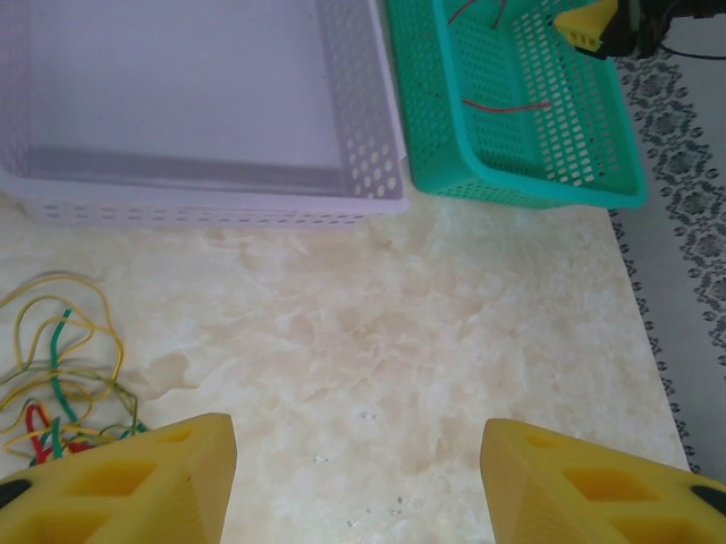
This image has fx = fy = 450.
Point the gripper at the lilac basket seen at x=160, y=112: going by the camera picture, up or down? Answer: up
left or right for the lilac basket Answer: left
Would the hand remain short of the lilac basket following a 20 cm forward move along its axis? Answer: yep
